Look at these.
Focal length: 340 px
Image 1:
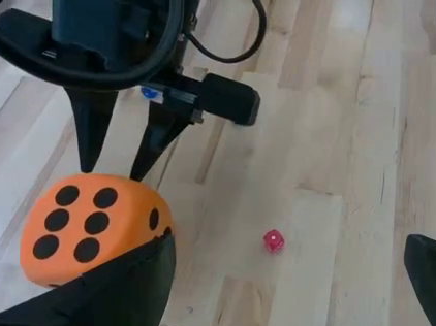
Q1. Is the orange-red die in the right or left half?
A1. left

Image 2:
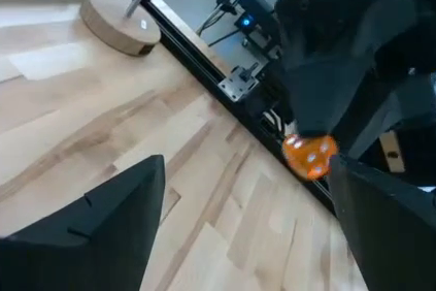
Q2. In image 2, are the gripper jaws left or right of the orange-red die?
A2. left

